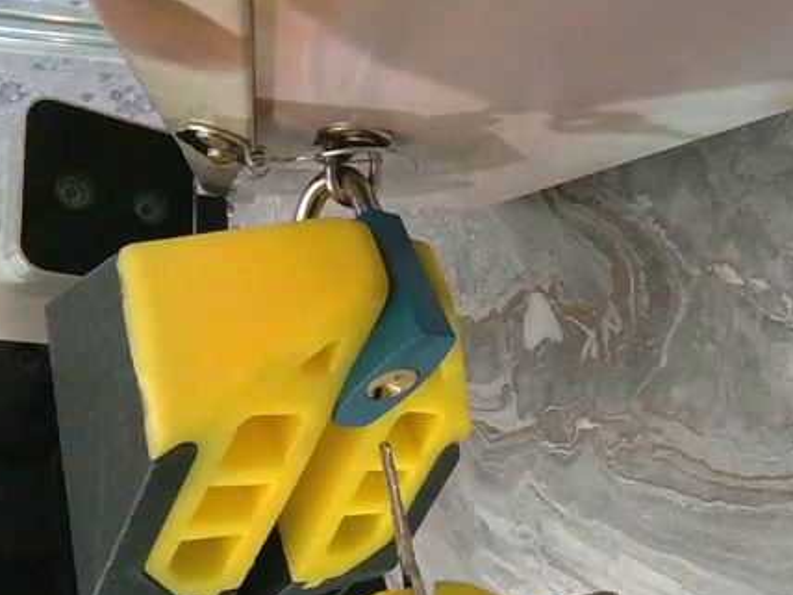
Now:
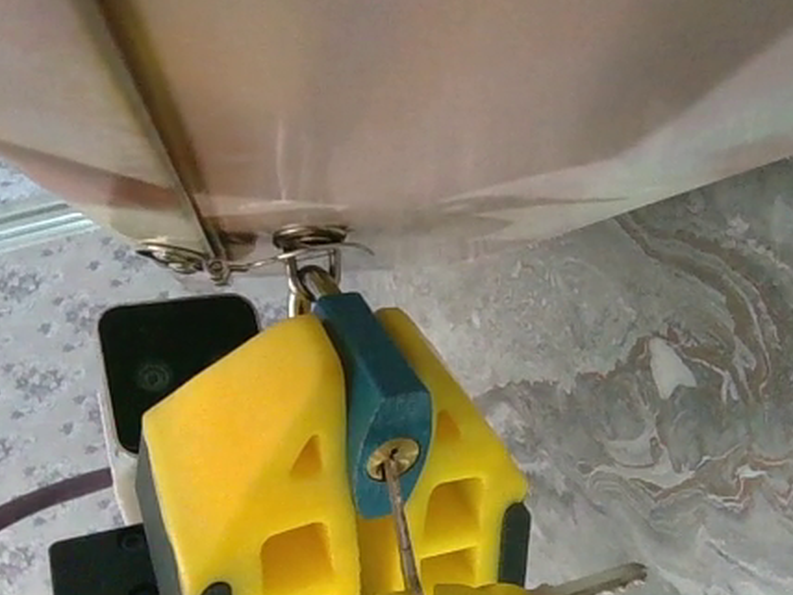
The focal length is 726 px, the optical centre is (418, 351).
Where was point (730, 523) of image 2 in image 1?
[555, 468]
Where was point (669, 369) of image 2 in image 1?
[541, 323]
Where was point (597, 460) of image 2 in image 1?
hidden
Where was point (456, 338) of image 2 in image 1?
hidden
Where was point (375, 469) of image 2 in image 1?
moved
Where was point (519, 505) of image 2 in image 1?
moved
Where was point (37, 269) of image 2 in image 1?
out of view
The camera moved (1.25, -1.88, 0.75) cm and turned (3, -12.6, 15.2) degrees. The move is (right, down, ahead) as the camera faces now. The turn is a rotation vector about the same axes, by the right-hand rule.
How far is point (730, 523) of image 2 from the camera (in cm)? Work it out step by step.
Same point in image 1: (555, 468)
Lens distortion: small
Corrected for the turn = (555, 468) rotated by (-3, 12.6, -15.2) degrees = (765, 451)
Parallax in y = 451 - 523 = -72 px
Pixels from centre = 451 - 351 = 100 px
Depth = (focal length * move down - pixels from centre * move ahead) / parallax = (726 * (-1.88) - 100 * 0.75) / (-72) = (-1364.88 - 75) / (-72) = -1439.88 / (-72) = 20.0 cm
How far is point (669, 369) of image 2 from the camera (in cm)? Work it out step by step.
Same point in image 1: (541, 323)
Lens distortion: small
Corrected for the turn = (541, 323) rotated by (-3, 12.6, -15.2) degrees = (705, 305)
Parallax in y = 305 - 369 = -64 px
Pixels from centre = 305 - 351 = -46 px
Depth = (focal length * move down - pixels from centre * move ahead) / parallax = (726 * (-1.88) - (-46) * 0.75) / (-64) = (-1364.88 - (-34.5)) / (-64) = -1330.38 / (-64) = 20.8 cm
